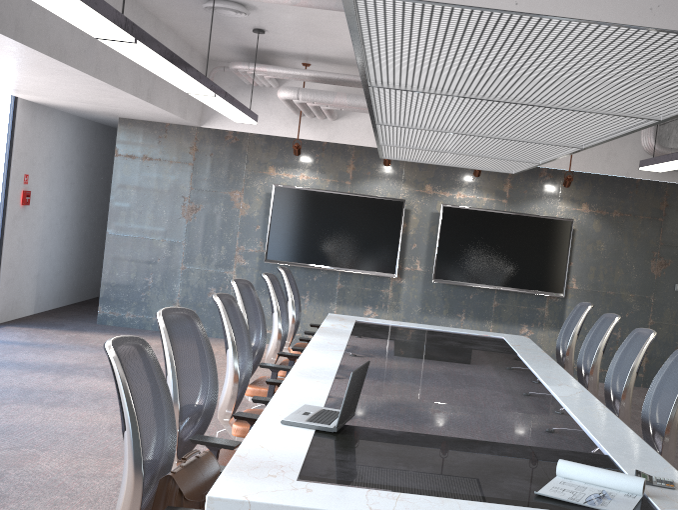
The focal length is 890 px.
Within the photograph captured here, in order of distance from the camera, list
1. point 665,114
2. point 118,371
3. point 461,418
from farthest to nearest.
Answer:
point 461,418 > point 665,114 > point 118,371

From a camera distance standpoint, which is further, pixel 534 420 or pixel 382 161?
pixel 382 161

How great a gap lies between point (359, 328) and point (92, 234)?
676 centimetres

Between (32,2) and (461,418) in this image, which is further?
(32,2)

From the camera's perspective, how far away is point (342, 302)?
1089 cm

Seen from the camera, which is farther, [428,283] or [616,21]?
[428,283]

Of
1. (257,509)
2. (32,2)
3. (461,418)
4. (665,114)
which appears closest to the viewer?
(257,509)

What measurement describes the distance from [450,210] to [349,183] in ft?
4.18

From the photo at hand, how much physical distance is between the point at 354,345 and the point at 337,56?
3976mm

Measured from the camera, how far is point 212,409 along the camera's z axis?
4519 mm

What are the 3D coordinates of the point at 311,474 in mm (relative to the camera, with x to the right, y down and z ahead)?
(-102, 812, 3300)

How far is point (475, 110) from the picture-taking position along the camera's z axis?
14.7 ft

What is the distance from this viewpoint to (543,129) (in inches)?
193

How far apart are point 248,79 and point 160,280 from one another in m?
2.69

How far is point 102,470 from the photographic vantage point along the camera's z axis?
5.48 metres

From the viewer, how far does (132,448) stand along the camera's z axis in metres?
3.11

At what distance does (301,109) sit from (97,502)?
5916mm

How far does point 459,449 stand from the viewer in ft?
12.7

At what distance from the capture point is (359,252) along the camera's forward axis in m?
10.7

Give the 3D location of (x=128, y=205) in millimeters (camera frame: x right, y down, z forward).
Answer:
(-2564, -605, 11001)

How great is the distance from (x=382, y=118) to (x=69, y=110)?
655 centimetres

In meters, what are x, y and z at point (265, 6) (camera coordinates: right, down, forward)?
(-0.62, -2.08, 7.46)

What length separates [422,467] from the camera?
3538mm
